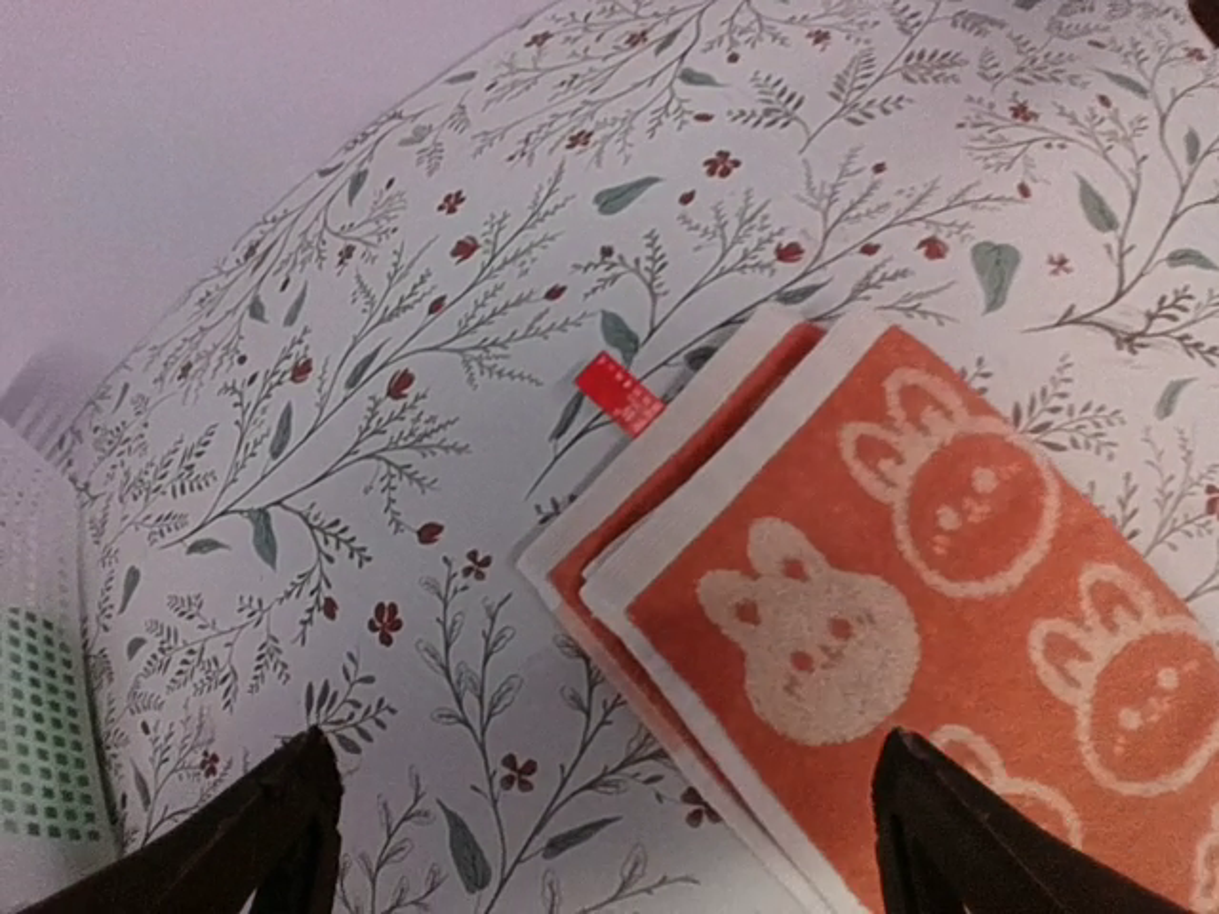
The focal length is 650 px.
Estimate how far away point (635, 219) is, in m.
0.267
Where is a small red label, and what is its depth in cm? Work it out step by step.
Position in the image: (606, 381)
Edges: (589, 366), (651, 422)
Span in pixels = √((651 − 589)² + (422 − 366)²) = 84 px
Actual span ≈ 2.8 cm
Depth = focal length × actual span / span in pixels = 650 × 2.8 / 84 = 21.7 cm
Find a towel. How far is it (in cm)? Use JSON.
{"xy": [879, 562], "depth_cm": 16.7}
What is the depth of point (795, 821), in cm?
15.4
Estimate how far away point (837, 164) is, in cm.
24.2
